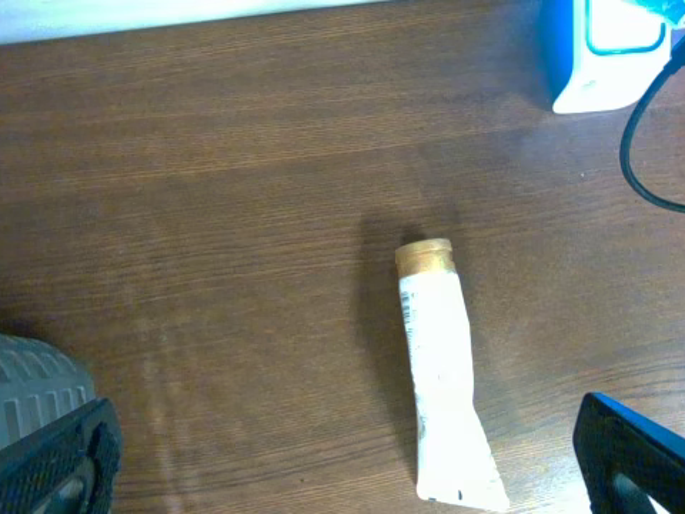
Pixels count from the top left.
Of the point at 631,471 and the point at 149,411, nearest the camera position is the point at 631,471.
